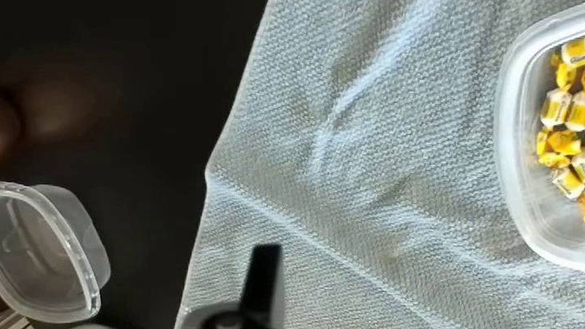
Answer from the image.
closer: pixel 326,168 or pixel 6,58:
pixel 326,168
depth at pixel 197,251 (cm):
63.0
pixel 174,132 depth value (cm):
58.0
closest to lens, pixel 44,171 or pixel 54,34:
pixel 54,34
pixel 243,147 distance to camera (cm):
54.4
